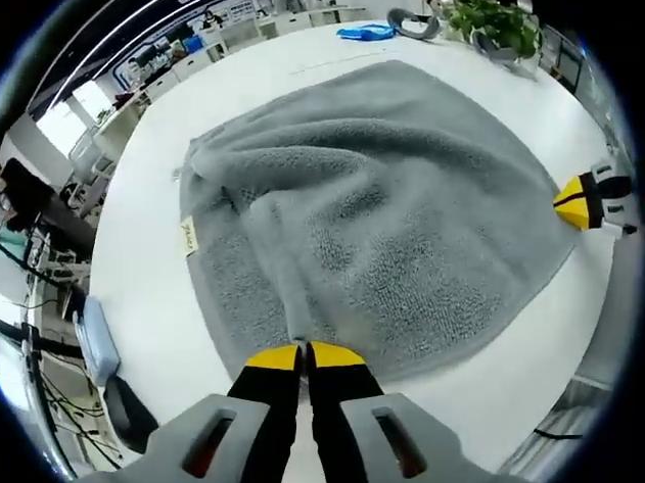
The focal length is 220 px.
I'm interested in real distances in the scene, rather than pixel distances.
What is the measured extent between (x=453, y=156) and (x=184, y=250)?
24.6 centimetres

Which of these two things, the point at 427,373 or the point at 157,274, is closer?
the point at 427,373

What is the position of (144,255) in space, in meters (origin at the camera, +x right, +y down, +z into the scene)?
(-0.196, 0.015, 0.180)

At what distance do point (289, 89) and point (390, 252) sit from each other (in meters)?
0.293

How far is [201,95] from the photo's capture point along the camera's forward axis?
366 millimetres

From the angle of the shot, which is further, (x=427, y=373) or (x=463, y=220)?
(x=463, y=220)

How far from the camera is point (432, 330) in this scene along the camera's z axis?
0.341ft

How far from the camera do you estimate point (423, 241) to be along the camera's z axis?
4.89 inches

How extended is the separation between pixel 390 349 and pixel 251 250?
0.115 metres

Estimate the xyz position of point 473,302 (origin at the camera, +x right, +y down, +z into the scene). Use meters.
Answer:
(0.092, 0.036, 0.104)

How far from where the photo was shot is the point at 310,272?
0.433 ft

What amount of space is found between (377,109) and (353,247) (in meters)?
0.152

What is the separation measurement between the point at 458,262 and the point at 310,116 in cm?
17.7

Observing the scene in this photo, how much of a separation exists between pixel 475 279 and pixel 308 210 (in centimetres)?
12.1

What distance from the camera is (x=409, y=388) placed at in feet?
0.325

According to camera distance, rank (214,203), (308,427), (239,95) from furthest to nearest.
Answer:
(239,95), (214,203), (308,427)

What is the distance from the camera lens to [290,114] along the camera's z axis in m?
0.188

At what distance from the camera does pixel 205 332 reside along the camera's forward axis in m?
0.135

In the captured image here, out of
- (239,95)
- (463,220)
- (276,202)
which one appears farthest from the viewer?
(239,95)

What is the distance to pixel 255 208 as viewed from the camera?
0.162 meters

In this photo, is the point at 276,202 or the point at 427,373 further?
the point at 276,202

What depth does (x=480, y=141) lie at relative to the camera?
0.152 m

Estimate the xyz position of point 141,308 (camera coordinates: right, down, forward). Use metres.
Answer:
(-0.181, 0.067, 0.152)
